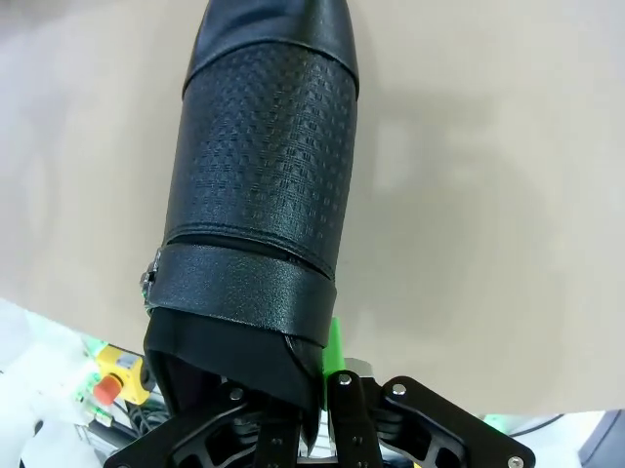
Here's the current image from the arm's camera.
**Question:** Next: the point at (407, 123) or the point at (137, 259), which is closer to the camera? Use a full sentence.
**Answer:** Between the point at (407, 123) and the point at (137, 259), the one that comes first in depth is the point at (407, 123).

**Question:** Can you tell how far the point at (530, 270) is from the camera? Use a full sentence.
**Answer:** Measured from the camera, the point at (530, 270) is 226 millimetres away.

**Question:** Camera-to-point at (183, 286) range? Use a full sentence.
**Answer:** Relative to the camera, the point at (183, 286) sits at a depth of 102 millimetres.

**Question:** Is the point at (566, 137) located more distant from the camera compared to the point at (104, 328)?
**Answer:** nope

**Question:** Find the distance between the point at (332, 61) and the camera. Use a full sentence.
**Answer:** The camera's distance to the point at (332, 61) comes out to 120 millimetres.

